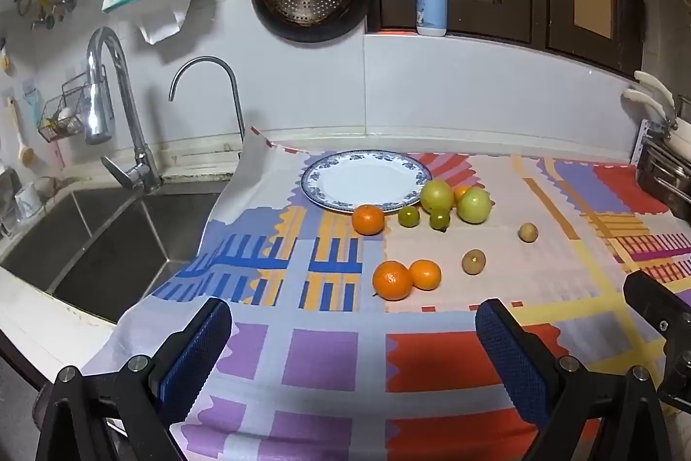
Going by the photo, to move the sink basin @ (103, 249) to where the orange fruit @ (393, 284) is, would you go right or left?
right
Which way along the image's horizontal axis does the tap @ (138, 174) need to go to meet the orange fruit @ (393, 284)? Reply with left or right.
right
So in this shot, is the blue-patterned plate @ (342, 181) right or left of the tap?
right
Would carrying the orange fruit @ (393, 284) to the blue-patterned plate @ (342, 181) move it farther from the camera or closer to the camera?
farther
From the orange fruit @ (393, 284), is the blue-patterned plate @ (342, 181) down or up in the frame?
up
Look at the orange fruit @ (393, 284). Is the sink basin @ (103, 249) farther from the camera than that, or closer?
farther
